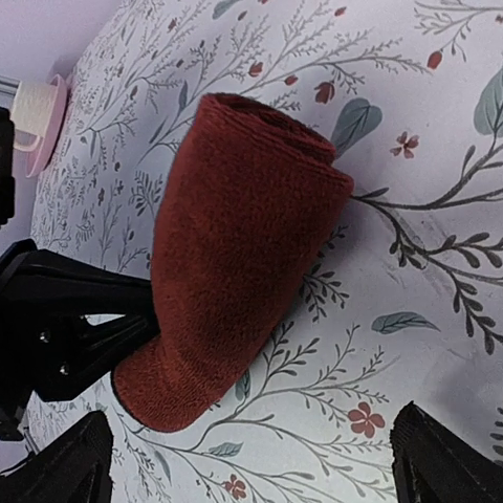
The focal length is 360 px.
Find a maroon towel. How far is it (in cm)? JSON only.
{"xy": [257, 196], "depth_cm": 10.3}
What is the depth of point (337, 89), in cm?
14.2
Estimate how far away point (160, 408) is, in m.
0.141
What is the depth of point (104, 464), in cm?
8.5
